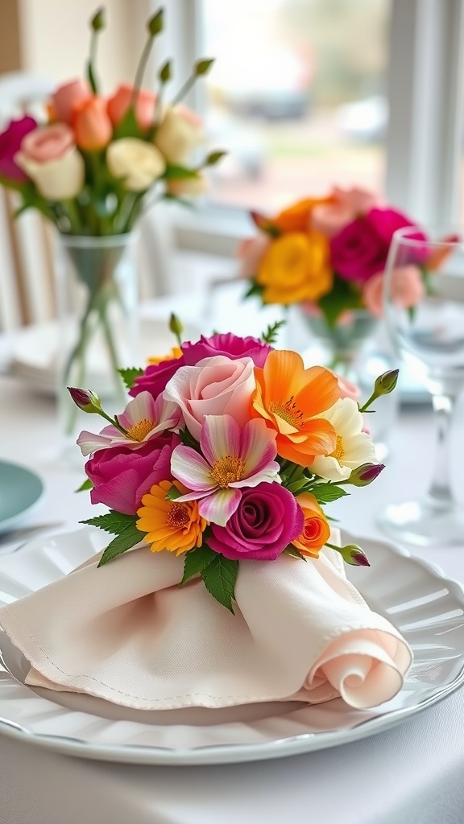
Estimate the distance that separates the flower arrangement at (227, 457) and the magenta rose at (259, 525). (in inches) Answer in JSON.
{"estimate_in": 1.6}
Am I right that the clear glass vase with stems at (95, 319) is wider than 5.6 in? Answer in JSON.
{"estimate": false}
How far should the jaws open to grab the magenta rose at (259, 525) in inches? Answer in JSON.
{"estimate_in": 2.0}
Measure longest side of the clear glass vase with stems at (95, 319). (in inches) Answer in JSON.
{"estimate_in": 6.5}
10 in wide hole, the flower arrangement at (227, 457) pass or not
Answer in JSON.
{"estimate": true}
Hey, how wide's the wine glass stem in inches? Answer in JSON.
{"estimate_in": 0.4}
